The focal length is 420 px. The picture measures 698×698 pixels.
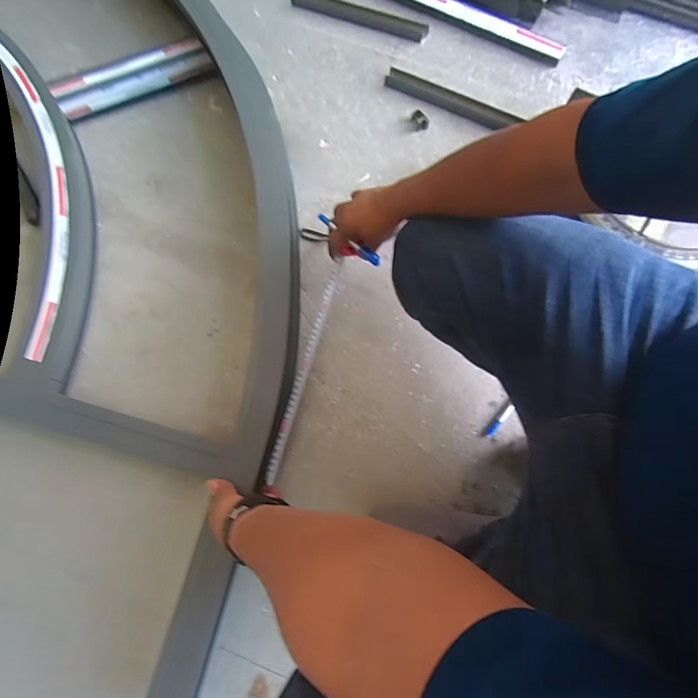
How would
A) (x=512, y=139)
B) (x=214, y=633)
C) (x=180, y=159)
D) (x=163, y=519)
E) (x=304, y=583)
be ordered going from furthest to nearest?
(x=180, y=159) > (x=163, y=519) > (x=214, y=633) > (x=512, y=139) > (x=304, y=583)

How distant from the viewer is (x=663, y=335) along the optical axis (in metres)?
0.371

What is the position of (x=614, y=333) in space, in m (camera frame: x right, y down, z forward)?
(0.236, -0.014, 0.370)

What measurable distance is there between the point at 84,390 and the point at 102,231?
310mm

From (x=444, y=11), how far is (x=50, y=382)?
43.40 inches

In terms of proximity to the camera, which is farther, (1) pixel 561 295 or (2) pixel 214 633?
(2) pixel 214 633

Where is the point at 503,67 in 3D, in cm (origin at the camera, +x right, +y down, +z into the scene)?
(33.7, -61.2, 90.8)

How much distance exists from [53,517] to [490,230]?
75.1cm

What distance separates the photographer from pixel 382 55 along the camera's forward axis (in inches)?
36.34

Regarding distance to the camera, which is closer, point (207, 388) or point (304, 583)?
point (304, 583)

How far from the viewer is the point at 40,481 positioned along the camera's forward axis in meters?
0.667

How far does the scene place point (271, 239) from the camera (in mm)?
773

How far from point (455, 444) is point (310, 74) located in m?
0.826

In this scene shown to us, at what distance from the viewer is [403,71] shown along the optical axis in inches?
34.67

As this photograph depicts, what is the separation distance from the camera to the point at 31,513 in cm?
64.9

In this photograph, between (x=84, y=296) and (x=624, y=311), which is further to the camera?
(x=84, y=296)

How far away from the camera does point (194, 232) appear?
79.9cm

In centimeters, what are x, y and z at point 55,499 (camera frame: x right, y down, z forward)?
(-46.1, 23.7, 65.7)

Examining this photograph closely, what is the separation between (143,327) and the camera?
0.738m

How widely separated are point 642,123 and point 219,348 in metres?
0.632

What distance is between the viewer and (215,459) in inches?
23.68

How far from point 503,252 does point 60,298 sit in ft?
2.287

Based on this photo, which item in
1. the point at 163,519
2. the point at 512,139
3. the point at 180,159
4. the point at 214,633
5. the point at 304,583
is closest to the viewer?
the point at 304,583
